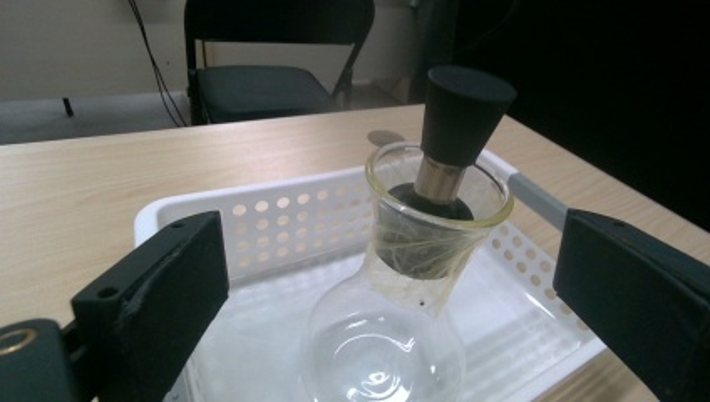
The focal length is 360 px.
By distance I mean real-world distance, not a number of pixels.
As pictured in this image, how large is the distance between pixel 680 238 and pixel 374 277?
40.8cm

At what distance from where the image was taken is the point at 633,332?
0.071 meters

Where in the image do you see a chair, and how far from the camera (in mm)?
(252, 82), 1079 mm

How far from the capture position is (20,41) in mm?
1110

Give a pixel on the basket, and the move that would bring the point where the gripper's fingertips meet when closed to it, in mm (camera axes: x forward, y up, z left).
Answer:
(252, 213), offset (118, 0, 75)

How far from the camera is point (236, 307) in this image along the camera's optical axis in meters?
0.239

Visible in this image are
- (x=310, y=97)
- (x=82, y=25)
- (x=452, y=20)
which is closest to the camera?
(x=310, y=97)

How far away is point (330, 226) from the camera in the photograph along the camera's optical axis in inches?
10.75

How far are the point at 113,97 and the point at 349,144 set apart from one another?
5.934ft

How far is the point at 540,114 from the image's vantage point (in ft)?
3.832

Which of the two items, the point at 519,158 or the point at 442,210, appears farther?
the point at 519,158

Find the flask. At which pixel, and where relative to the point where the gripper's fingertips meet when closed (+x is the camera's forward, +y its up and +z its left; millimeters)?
(394,327), offset (36, -45, -7)

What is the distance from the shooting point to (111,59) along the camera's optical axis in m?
1.232

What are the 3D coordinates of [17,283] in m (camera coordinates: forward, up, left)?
(0.233, -0.053, 0.218)

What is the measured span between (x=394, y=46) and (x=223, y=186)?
1658mm

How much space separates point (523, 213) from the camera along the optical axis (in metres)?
0.377

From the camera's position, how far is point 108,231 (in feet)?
0.912

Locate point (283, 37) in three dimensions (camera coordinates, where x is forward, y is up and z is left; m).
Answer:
(0.874, 0.395, 0.172)

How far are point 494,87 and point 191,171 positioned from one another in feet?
1.046

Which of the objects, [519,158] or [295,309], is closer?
[295,309]
